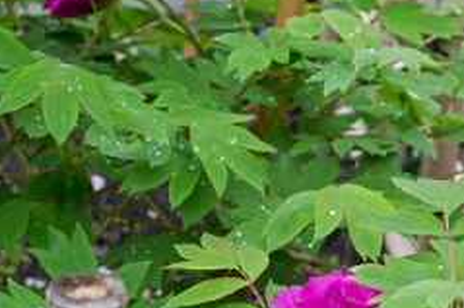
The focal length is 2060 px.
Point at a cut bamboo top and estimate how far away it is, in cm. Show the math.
Pixel: (88, 299)
Opposite edges: (47, 297), (125, 299)
Size in pixels = √((125 − 47)² + (299 − 297)²) = 78 px
Real size ≈ 5.3 cm
Depth = focal length × real size / size in pixels = 2060 × 5.3 / 78 = 140.0 cm
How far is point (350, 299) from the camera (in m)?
1.76
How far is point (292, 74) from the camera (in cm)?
242.3
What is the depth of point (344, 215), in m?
1.93
